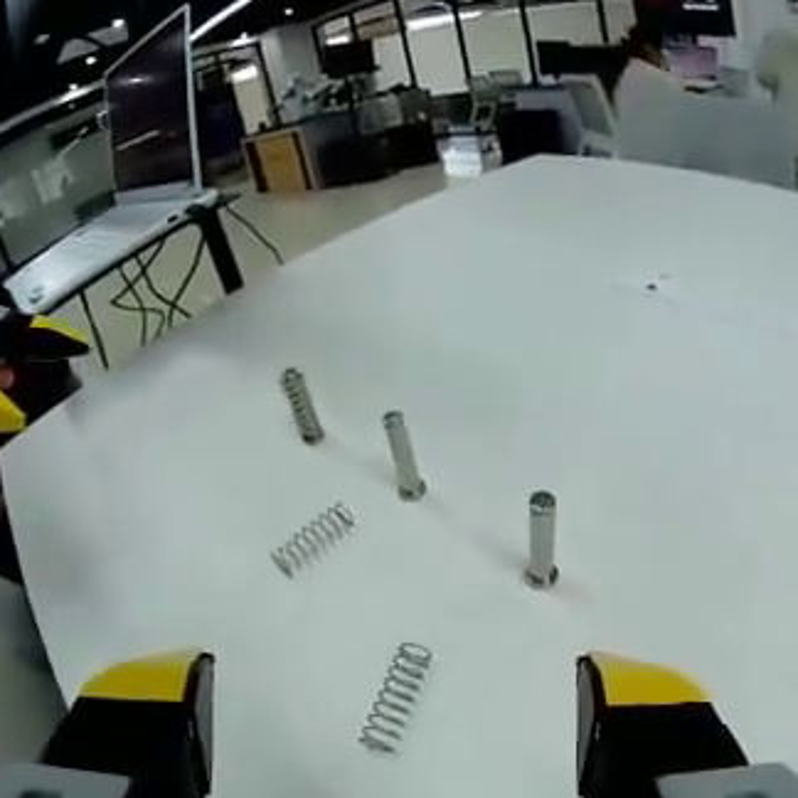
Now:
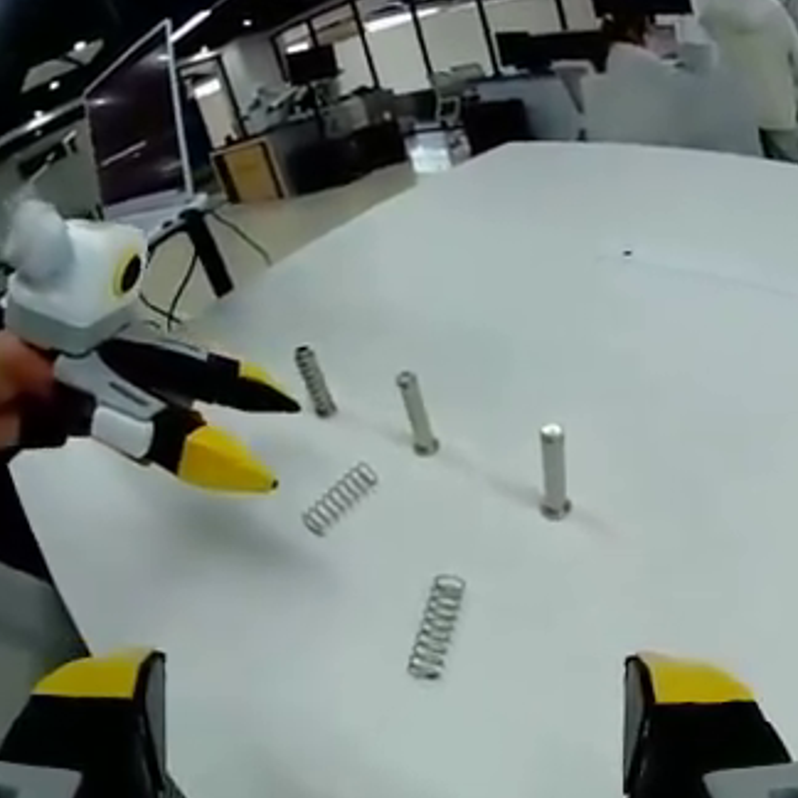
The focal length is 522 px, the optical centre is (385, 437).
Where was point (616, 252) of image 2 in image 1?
[638, 284]
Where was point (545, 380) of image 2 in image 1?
[547, 425]
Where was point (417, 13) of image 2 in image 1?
[459, 15]
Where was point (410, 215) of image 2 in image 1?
[424, 226]
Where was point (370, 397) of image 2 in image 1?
[359, 426]
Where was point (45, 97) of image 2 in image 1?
[81, 70]
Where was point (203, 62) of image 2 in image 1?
[241, 48]
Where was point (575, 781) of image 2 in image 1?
out of view
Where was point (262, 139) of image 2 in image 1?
[294, 129]
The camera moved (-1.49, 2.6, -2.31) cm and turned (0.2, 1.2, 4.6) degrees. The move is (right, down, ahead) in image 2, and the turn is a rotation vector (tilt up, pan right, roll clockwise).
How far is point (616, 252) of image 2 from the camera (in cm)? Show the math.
In image 1: (638, 284)
Lens distortion: too large to triangulate
Estimated depth ≈ 50.4 cm
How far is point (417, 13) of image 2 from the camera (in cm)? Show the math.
In image 1: (459, 15)
Lens distortion: too large to triangulate
Estimated depth ≈ 441.5 cm
